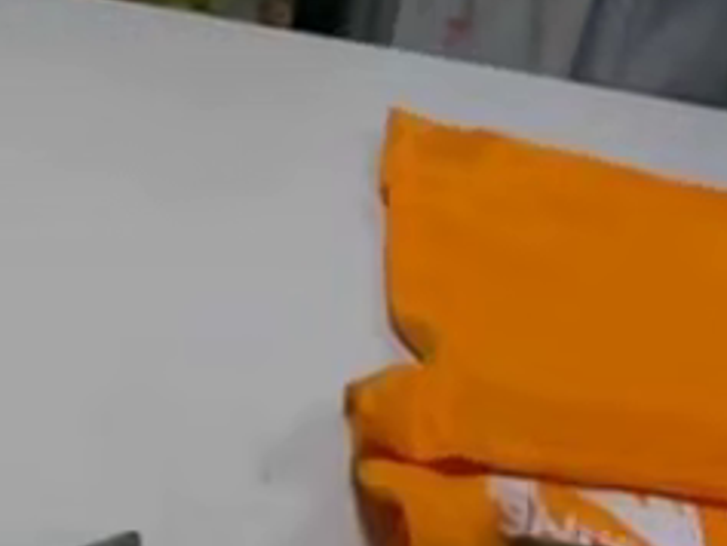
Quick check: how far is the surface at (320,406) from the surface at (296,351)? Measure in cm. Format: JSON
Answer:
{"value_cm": 2.7}
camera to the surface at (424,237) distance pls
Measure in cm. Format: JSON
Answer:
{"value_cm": 38.9}
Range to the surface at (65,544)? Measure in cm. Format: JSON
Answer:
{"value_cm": 22.0}
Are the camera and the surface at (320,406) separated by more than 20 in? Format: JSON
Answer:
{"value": false}
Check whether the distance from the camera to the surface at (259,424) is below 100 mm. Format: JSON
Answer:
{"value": false}
